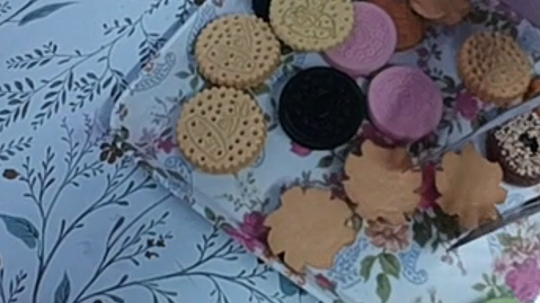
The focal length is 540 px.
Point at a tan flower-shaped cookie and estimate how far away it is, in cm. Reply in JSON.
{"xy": [311, 226], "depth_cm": 26.4}
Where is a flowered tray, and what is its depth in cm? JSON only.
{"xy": [408, 291], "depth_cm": 27.2}
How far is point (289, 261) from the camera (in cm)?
26.0
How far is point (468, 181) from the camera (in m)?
0.279
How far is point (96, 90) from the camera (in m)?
0.293
